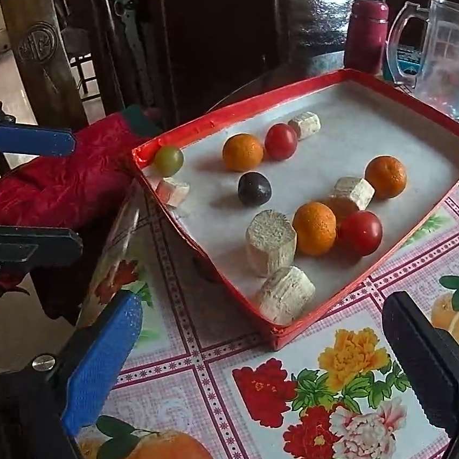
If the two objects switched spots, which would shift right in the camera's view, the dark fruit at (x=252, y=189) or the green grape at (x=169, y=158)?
the green grape

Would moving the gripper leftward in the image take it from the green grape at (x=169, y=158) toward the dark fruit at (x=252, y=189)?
no

